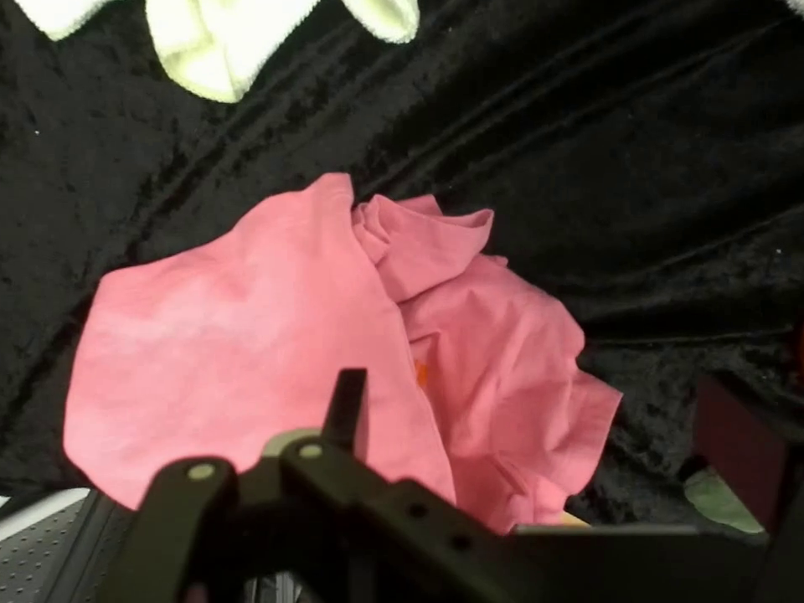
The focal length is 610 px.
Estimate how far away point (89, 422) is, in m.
0.30
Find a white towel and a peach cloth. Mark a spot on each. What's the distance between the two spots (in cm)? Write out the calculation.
White towel: pixel (217, 36), depth ≈ 26.8 cm
Peach cloth: pixel (332, 287), depth ≈ 26.3 cm
Offset across the image ≈ 12.1 cm
Depth offset = 26.8 - 26.3 = 0.5 cm
Total distance = √(offset across the image² + depth offset²) = √(12.1² + 0.5²) = 12.1 cm
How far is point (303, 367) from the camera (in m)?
0.27
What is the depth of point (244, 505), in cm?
10.8
